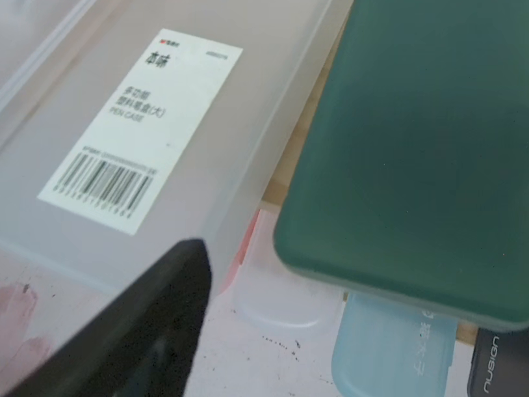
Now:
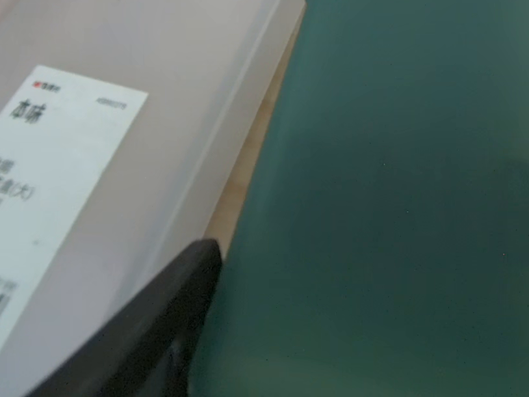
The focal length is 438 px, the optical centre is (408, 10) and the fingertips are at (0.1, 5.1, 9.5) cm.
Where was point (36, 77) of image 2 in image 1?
[161, 36]
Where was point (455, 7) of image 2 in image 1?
out of view
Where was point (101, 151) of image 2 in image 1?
[211, 87]
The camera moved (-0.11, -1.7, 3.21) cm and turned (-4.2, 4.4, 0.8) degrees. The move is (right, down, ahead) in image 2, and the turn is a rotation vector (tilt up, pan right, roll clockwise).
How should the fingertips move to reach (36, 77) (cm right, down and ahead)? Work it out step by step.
Match in image 1: (161, 36)
Lens distortion: small
Without the rotation = (161, 36) rotated by (4.2, -4.4, -0.8) degrees = (115, 8)
Parallax in x = 115 − 36 = 79 px
Pixels from centre = 115 − 408 = -293 px
Depth = (focal length × move right − pixels from centre × move ahead) / parallax = (438 × (-0.11) − (-293) × 3.21) / 79 = (-48.18 − (-940.53)) / 79 = 892.35 / 79 = 11.3 cm
Right of the camera = (x − centre x) × depth / focal length = (36 − 408) × 11.3 / 438 = -9.6 cm
Down from the camera = (y − centre y) × depth / focal length = (77 − 10) × 11.3 / 438 = 1.7 cm
From the fingertips = (right, down, depth) − fingertips = (-9.6, 1.7, 11.3) − (0.1, 5.1, 9.5) = (-9.7, -3.4, 1.8) cm
Is that point where the fingertips would close? no
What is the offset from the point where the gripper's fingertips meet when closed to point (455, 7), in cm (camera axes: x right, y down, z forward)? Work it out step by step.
Match in image 1: out of view, so can't triangulate
Depth ≈ 12.3 cm
Right of the camera = (x − centre x) × depth / focal length = (455 − 408) × 12.3 / 438 = 1.3 cm
Down from the camera = (y − centre y) × depth / focal length = (7 − 10) × 12.3 / 438 = -0.1 cm
From the fingertips = (right, down, depth) − fingertips = (1.3, -0.1, 12.3) − (0.1, 5.1, 9.5) = (1.2, -5.2, 2.8) cm
Is that point where the fingertips would close? no
